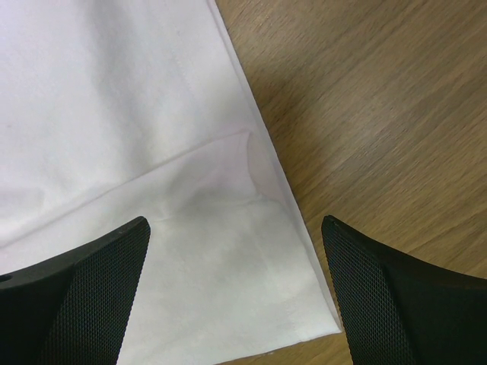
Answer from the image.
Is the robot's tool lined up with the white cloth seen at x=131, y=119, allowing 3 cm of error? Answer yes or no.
no

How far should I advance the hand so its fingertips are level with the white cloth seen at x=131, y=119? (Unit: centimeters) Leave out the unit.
4.9

